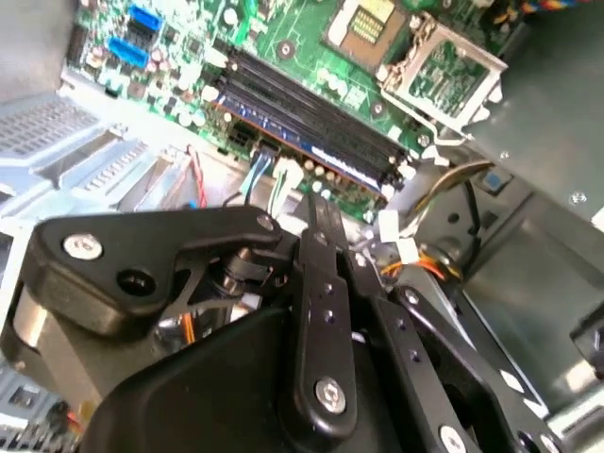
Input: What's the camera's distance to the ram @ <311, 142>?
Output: 264 millimetres, roughly.
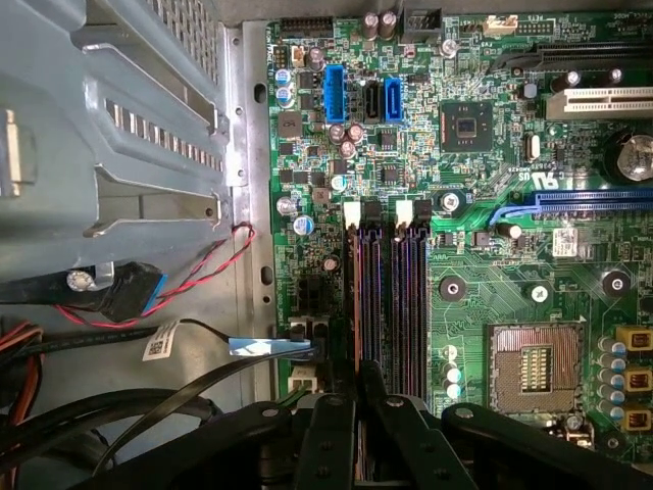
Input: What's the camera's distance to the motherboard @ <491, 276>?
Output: 182 millimetres, roughly.
